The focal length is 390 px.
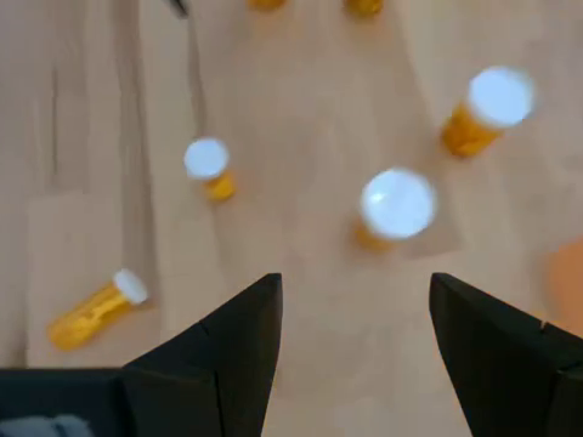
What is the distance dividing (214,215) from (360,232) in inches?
4.43

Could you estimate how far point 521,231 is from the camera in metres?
0.306

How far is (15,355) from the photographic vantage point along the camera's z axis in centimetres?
28.2

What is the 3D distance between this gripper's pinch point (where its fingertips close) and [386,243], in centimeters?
19.7

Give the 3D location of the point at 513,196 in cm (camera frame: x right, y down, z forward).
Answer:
(18.4, -1.9, 31.3)

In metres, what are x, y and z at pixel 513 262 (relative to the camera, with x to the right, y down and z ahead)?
(0.175, 0.035, 0.299)

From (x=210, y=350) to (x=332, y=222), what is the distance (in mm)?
247

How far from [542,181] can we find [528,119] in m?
0.058

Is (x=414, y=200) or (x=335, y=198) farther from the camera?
(x=335, y=198)

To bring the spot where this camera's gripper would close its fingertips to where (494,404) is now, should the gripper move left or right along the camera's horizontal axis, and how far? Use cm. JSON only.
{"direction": "right", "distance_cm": 2.1}

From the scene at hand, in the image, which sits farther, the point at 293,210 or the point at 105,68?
the point at 105,68

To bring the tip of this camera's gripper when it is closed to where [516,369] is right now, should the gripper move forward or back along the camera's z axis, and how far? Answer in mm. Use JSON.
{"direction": "back", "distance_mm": 43}

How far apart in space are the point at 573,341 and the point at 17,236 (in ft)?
1.140

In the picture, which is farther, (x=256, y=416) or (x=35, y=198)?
(x=35, y=198)

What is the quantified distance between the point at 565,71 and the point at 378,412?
340 millimetres

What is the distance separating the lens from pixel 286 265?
0.980 feet

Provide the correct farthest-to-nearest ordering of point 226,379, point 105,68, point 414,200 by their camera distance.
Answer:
point 105,68, point 414,200, point 226,379

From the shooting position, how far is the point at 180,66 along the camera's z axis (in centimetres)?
34.2

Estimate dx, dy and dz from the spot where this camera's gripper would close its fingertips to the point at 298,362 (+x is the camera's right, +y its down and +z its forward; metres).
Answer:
(-0.013, 0.084, 0.172)

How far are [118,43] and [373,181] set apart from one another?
25.8 centimetres

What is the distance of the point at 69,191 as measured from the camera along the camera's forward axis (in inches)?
12.32

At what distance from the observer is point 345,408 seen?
0.273 meters

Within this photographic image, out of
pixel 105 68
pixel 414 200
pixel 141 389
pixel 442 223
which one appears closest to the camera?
pixel 141 389

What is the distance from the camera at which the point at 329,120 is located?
330 mm

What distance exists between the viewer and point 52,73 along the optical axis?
0.340 m

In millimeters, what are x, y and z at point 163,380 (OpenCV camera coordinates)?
(-14, 18, 44)

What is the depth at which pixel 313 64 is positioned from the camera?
1.129ft
